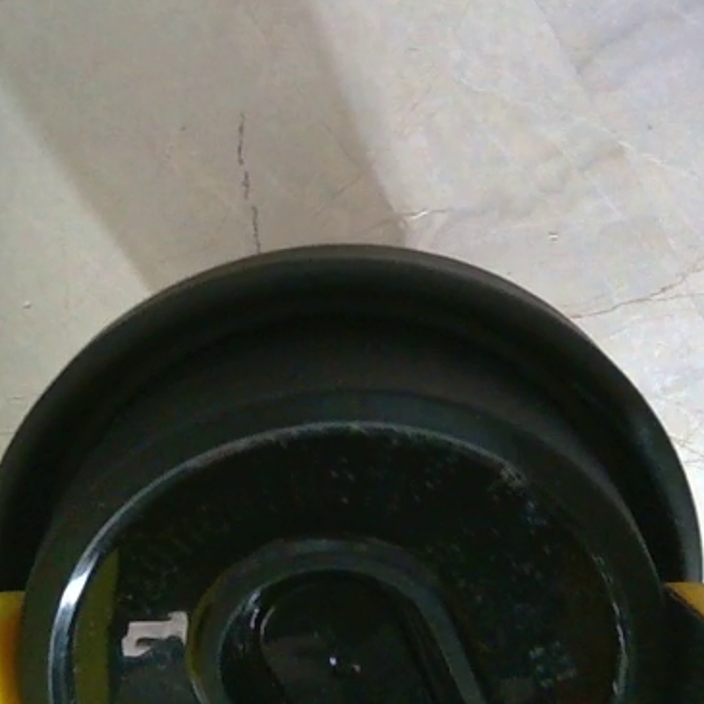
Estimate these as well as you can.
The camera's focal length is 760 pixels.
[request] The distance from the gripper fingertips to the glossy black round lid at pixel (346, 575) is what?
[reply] I estimate 1.6 cm.
